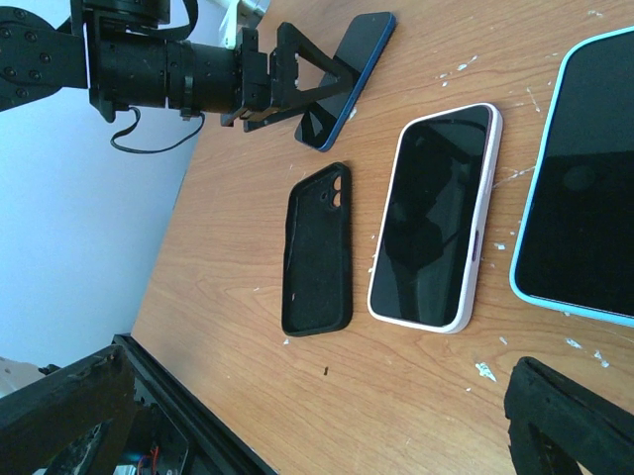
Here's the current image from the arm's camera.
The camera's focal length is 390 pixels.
Q: If the robot grabbed at the view's centre and missed the blue-edged phone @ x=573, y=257, which way should the next attempt move, left or right?
(A) right
(B) left
A: (A)
Q: From the camera's view, which way should the gripper move to get away from the blue-edged phone: right or left?
(A) left
(B) right
A: (A)
